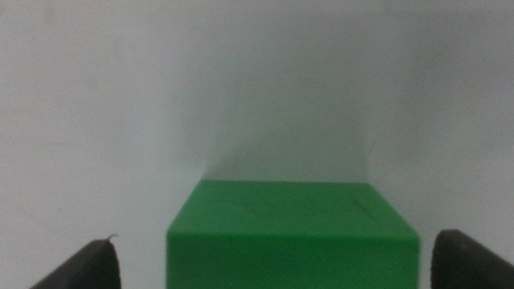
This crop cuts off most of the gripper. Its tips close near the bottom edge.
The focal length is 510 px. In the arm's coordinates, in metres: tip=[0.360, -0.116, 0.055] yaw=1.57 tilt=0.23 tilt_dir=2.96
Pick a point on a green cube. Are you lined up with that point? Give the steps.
Green cube: at (292, 269)
Going straight down, the gripper lands at: (274, 276)
Error right in the picture ~ 0.003 m
Error up in the picture ~ 0.005 m
Picture right, in the arm's axes = (cos(yaw), sin(yaw)) = (cos(1.57), sin(1.57)) = (0.001, 1.000)
Picture up, in the arm's axes = (-sin(yaw), cos(yaw)) = (-1.000, 0.001)
Move = error right * picture right + error up * picture up = 0.003 * (0.001, 1.000) + 0.005 * (-1.000, 0.001) = (-0.005, 0.003) m
Target = tip + move = (0.360, -0.116) + (-0.005, 0.003) = (0.355, -0.113) m
Distance to move = sqrt((-0.005)**2 + 0.003**2) = 0.006 m
Lined up (within 0.02 m)? 0.006 < 0.02, so yes
